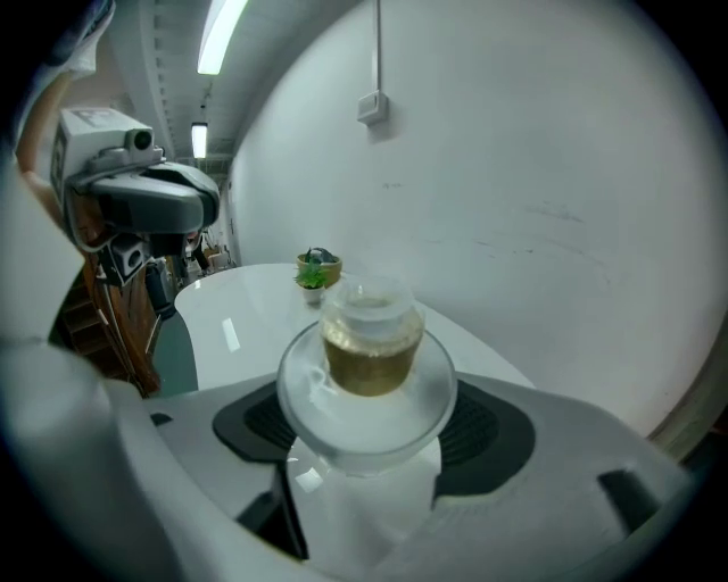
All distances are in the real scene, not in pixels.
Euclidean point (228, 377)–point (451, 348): 0.396 meters
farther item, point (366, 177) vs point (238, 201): Point (238, 201)
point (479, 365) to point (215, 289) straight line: 0.821 meters
